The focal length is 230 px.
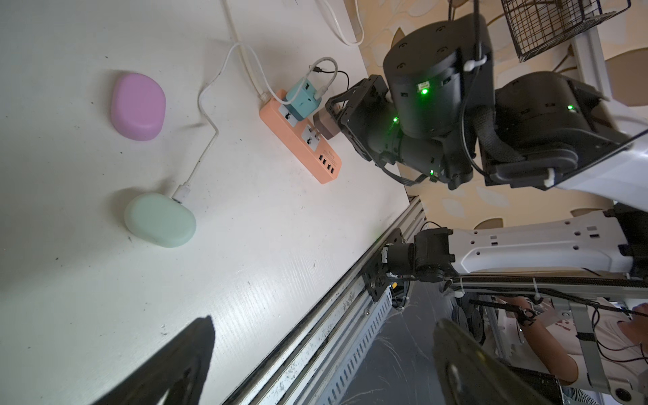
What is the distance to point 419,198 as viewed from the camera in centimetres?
73.2

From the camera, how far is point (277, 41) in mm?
405

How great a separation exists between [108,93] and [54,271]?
157 mm

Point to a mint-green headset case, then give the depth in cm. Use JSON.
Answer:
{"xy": [159, 218], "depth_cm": 20.9}

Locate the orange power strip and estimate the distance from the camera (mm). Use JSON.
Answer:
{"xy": [298, 140], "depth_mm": 357}

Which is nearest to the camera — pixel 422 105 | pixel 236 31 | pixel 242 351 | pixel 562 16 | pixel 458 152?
pixel 422 105

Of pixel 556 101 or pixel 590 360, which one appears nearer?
pixel 556 101

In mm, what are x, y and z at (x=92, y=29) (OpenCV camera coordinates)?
(-226, -159, 222)

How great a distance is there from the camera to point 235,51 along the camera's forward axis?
336 millimetres

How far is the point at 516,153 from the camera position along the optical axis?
6.91 inches

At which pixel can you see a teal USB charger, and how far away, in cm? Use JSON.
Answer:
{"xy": [303, 101], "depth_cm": 32.6}

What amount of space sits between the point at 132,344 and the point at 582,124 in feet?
1.305

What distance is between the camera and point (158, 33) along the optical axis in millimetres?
264

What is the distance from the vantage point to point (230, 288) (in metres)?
0.265

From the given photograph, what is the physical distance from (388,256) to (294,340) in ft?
0.856

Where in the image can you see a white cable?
(202,158)

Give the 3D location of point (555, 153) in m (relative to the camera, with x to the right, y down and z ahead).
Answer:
(0.169, -0.033, 0.164)

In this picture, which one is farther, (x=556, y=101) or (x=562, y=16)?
(x=562, y=16)

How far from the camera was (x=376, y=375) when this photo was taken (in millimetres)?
411

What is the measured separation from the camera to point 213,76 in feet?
0.992

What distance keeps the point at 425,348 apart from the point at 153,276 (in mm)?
610
